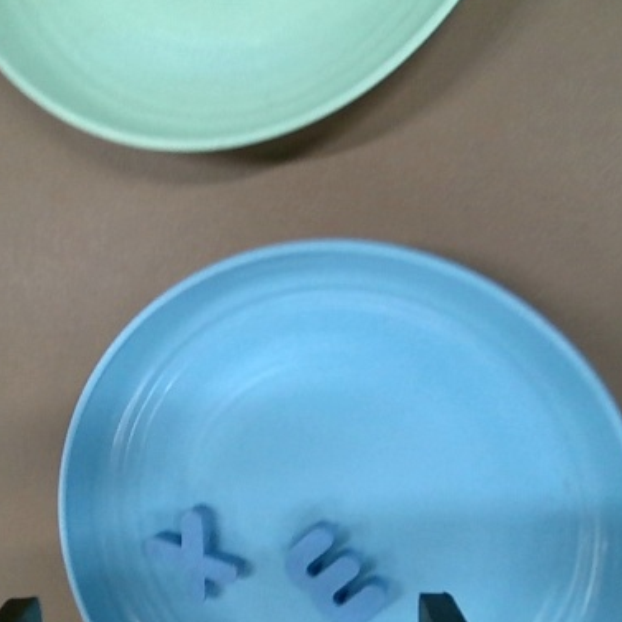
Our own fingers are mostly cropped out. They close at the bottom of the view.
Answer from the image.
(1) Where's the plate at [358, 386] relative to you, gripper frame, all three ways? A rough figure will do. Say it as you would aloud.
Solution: Right: forty-one millimetres, up: forty-seven millimetres, forward: seventy millimetres
